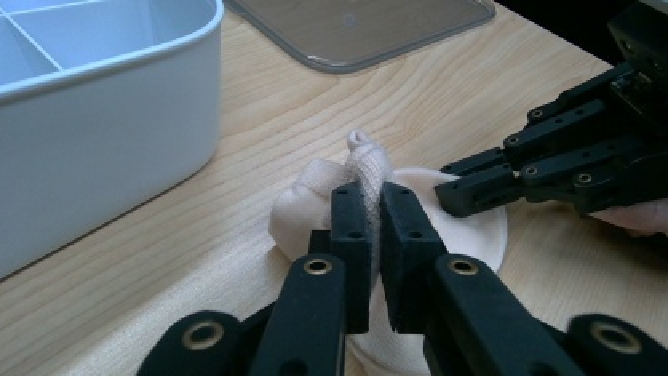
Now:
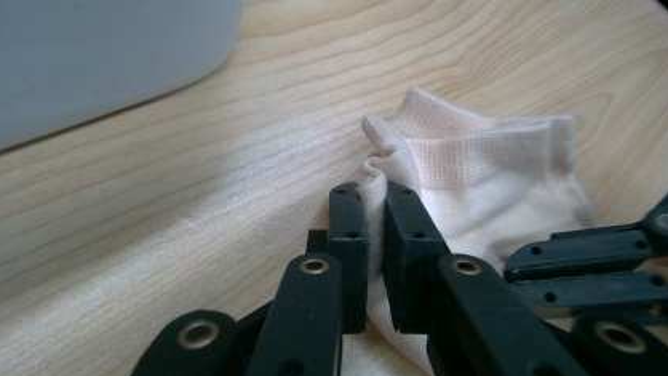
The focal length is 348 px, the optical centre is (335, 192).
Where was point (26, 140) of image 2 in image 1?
[84, 232]
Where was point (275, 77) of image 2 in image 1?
[250, 160]
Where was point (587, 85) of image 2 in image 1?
[507, 120]
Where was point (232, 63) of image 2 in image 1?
[217, 156]
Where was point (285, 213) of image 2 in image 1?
[266, 257]
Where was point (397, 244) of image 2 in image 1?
on the gripper
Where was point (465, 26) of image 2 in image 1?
[397, 93]
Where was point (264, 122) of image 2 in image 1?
[245, 194]
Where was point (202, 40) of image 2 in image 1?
[193, 147]
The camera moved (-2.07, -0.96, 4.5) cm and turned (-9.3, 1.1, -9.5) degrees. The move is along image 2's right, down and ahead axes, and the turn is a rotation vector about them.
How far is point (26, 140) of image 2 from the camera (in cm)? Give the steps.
Match in image 1: (84, 232)
Lens distortion: small
Without the rotation = (84, 232) rotated by (9.3, -1.1, 9.5) degrees = (74, 132)
Parallax in x = 74 − 26 = 48 px
Pixels from centre = 74 − 335 = -261 px
Depth = (focal length × move right − pixels from centre × move ahead) / parallax = (348 × (-2.07) − (-261) × 4.5) / 48 = (-720.36 − (-1174.5)) / 48 = 454.14 / 48 = 9.5 cm
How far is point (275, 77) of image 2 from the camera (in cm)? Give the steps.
Match in image 1: (250, 160)
Lens distortion: small
Without the rotation = (250, 160) rotated by (9.3, -1.1, 9.5) degrees = (252, 87)
Parallax in x = 252 − 275 = -23 px
Pixels from centre = 252 − 335 = -83 px
Depth = (focal length × move right − pixels from centre × move ahead) / parallax = (348 × (-2.07) − (-83) × 4.5) / (-23) = (-720.36 − (-373.5)) / (-23) = -346.86 / (-23) = 15.1 cm
